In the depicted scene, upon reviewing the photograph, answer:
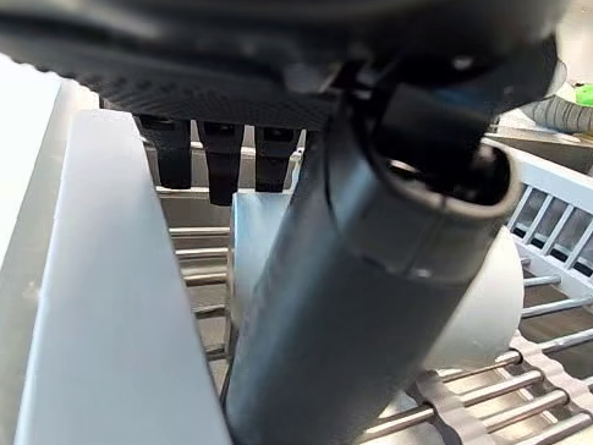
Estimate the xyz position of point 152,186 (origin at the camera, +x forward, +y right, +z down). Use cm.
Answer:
(14.9, -5.9, -1.5)

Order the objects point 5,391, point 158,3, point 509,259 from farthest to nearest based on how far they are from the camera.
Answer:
point 509,259 > point 5,391 > point 158,3

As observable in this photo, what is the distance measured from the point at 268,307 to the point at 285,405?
0.068 feet

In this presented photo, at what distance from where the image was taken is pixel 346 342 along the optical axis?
0.062 meters

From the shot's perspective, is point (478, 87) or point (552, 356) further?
point (552, 356)

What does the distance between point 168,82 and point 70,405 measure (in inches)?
2.78

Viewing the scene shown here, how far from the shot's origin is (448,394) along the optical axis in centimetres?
17.3

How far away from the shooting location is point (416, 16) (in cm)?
4.6

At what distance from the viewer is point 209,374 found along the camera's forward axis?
9.1 centimetres

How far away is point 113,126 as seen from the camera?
0.189 meters

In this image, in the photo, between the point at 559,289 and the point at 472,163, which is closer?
the point at 472,163

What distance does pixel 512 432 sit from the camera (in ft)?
0.586

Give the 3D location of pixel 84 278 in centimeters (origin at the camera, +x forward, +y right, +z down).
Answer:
(10.4, -6.0, 1.6)

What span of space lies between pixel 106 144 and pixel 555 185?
1.170ft

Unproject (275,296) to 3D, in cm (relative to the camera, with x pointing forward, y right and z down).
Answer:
(6.7, -0.4, 1.3)

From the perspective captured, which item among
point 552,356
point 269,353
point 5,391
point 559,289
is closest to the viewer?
point 269,353

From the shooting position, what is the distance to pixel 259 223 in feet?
0.426

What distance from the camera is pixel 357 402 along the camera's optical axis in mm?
72

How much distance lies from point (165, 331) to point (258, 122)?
0.058 m

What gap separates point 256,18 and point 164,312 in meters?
0.080

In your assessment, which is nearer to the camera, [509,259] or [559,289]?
[509,259]

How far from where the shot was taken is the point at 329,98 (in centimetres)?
6.0
